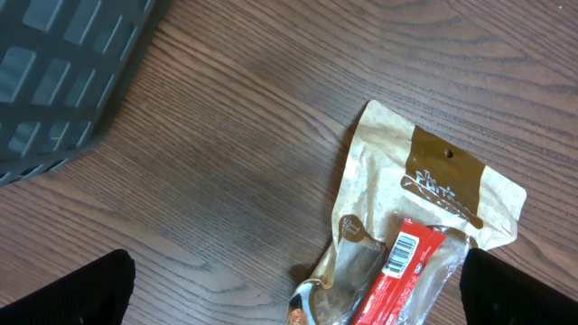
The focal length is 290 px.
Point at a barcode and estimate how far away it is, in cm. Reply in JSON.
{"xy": [406, 242], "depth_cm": 20.3}
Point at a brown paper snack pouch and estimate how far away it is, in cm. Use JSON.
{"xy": [414, 179], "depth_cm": 21.2}
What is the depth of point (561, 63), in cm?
23.7
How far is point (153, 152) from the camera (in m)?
0.250
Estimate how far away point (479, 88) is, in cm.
24.0
